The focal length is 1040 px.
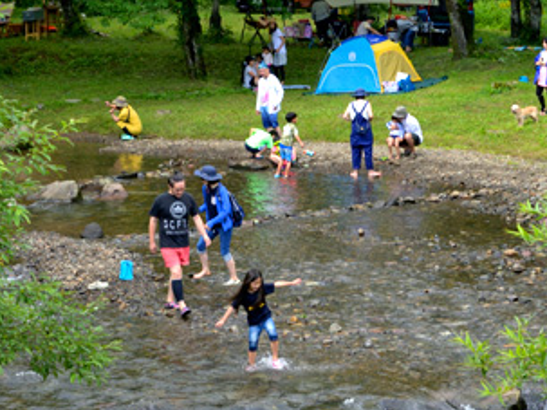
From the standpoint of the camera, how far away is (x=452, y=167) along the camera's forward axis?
966 inches

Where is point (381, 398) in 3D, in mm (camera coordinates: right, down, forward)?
(1240, 2211, 11777)

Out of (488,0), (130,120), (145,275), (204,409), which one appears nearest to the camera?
(204,409)

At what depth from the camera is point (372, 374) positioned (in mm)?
12528

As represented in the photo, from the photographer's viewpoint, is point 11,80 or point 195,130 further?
point 11,80

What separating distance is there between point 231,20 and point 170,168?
23.8 meters

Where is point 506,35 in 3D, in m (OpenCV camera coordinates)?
(9.12, -6.65, 40.24)

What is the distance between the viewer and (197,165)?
1069 inches

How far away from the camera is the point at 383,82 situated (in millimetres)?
33371

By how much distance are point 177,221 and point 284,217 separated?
6.60 meters

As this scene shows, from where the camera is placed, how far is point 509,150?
2518cm

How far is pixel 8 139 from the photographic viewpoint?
813 cm

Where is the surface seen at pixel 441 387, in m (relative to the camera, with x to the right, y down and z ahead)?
(2.00, 2.17, 12.18)

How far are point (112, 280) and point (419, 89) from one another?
18542 millimetres

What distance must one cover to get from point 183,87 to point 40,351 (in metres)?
29.4

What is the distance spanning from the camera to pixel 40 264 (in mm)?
17607

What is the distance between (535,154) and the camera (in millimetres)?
24493

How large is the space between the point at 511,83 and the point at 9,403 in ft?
71.7

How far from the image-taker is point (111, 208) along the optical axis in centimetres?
2233

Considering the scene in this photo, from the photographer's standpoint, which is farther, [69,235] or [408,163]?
[408,163]

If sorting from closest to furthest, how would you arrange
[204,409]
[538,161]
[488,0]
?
[204,409] < [538,161] < [488,0]

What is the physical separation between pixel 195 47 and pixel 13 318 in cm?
3074

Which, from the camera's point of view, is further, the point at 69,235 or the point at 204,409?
the point at 69,235
